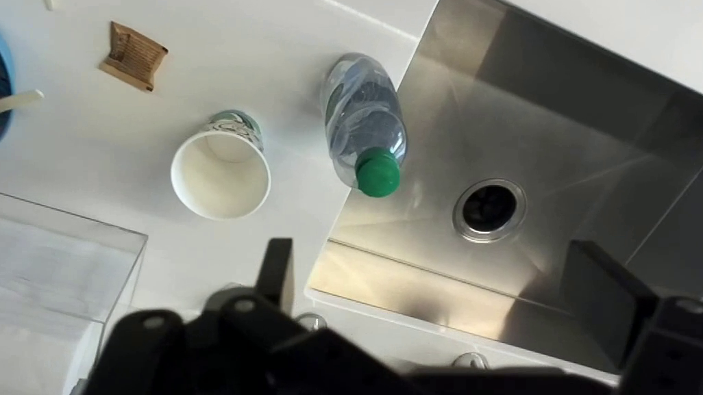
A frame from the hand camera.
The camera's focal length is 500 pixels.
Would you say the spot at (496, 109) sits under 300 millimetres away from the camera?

No.

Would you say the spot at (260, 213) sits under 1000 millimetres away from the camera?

Yes.

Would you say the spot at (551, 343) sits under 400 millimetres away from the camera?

No.

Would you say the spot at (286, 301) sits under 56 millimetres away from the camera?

No.

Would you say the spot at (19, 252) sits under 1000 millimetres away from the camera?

Yes.

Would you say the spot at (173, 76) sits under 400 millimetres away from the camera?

No.

